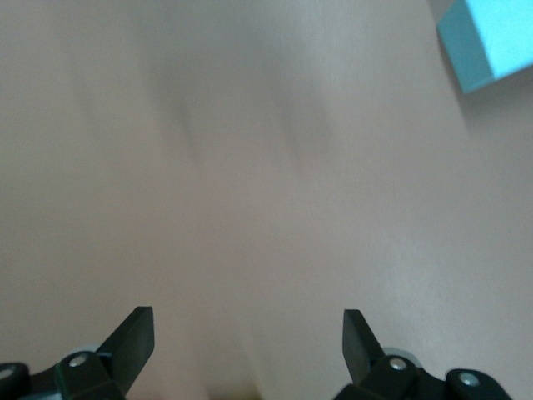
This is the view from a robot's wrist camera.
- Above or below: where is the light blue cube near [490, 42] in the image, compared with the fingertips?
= above
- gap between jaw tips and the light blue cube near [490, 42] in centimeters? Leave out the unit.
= 23
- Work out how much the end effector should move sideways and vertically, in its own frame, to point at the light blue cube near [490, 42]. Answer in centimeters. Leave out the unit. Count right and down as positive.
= (15, -16)
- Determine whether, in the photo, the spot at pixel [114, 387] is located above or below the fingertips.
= below
